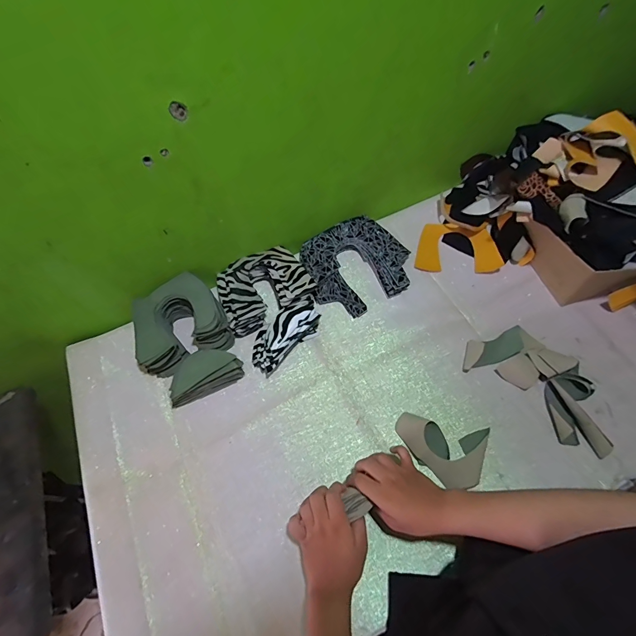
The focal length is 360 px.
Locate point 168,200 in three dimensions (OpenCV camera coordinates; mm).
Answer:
(-222, -175, 535)

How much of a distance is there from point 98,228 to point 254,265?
262mm

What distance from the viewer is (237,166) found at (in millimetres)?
541

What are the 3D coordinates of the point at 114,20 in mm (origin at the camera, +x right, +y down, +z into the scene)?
(-209, -305, 370)

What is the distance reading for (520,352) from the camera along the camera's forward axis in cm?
60.7

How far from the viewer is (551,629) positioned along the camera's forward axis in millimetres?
207

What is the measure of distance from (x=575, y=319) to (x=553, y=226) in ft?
0.579

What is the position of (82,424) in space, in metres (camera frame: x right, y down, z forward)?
(-0.390, 0.177, 0.596)

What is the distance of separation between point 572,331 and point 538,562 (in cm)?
49.6

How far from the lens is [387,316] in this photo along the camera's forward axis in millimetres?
676

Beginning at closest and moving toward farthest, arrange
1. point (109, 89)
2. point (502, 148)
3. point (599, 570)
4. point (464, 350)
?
point (599, 570) < point (109, 89) < point (464, 350) < point (502, 148)

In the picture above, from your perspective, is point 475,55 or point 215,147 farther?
point 475,55

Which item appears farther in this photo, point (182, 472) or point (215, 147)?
point (182, 472)

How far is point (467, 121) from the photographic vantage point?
0.680 meters

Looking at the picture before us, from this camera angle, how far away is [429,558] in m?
0.486

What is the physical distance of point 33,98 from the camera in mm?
381

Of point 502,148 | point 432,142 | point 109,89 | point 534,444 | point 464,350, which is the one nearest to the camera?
point 109,89

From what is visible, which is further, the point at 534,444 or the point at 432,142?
the point at 432,142

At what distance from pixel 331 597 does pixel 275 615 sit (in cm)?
12.0

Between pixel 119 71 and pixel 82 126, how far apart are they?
2.99 inches

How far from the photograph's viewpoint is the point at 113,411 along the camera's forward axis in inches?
23.86

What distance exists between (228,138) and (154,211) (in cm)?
15.5

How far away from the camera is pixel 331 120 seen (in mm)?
570
